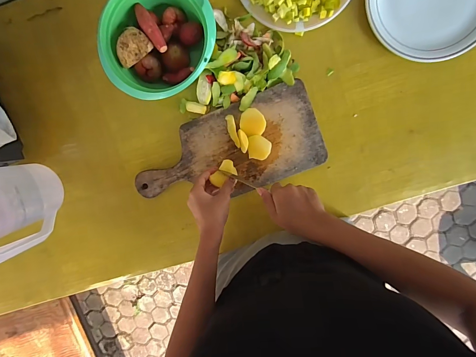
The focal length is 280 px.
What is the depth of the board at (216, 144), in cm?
55.8
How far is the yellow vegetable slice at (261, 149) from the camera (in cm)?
53.1
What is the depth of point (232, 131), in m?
0.530
